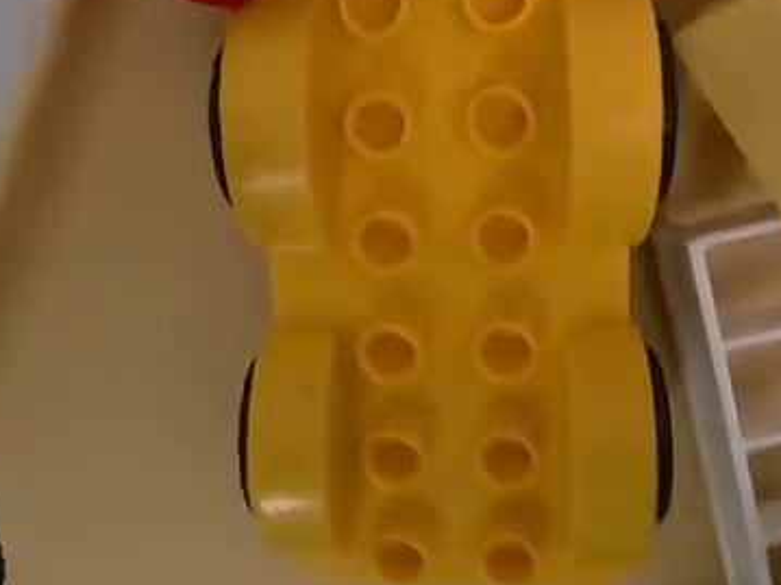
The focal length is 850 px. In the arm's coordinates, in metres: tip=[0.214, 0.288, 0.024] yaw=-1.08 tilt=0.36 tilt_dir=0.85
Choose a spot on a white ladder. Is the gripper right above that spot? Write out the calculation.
White ladder: pixel (736, 451)
Going straight down, the gripper lands at: (427, 448)
Gap right in the picture ~ 0.045 m
Gap up in the picture ~ -0.006 m
Picture right, in the arm's axes = (cos(yaw), sin(yaw)) = (cos(-1.08), sin(-1.08)) = (0.471, -0.882)
Picture up, in the arm's axes = (-sin(yaw), cos(yaw)) = (0.882, 0.471)
Move = gap right * picture right + gap up * picture up = 0.045 * (0.471, -0.882) + (-0.006) * (0.882, 0.471) = (0.016, -0.043) m
Goal = tip + move = (0.214, 0.288) + (0.016, -0.043) = (0.230, 0.245) m
Length of the move = sqrt(0.016**2 + (-0.043)**2) = 0.046 m
Lined up (within 0.02 m)? 0.046 >= 0.02, so no
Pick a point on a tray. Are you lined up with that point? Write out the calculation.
Tray: pixel (125, 344)
Going straight down, the gripper lands at: (427, 448)
Gap right in the picture ~ -0.058 m
Gap up in the picture ~ 0.005 m
Picture right, in the arm's axes = (cos(yaw), sin(yaw)) = (cos(-1.08), sin(-1.08)) = (0.471, -0.882)
Picture up, in the arm's axes = (-sin(yaw), cos(yaw)) = (0.882, 0.471)
Move = gap right * picture right + gap up * picture up = -0.058 * (0.471, -0.882) + 0.005 * (0.882, 0.471) = (-0.023, 0.054) m
Goal = tip + move = (0.214, 0.288) + (-0.023, 0.054) = (0.191, 0.342) m
Length of the move = sqrt((-0.023)**2 + 0.054**2) = 0.059 m
Lined up (within 0.02 m)? 0.059 >= 0.02, so no
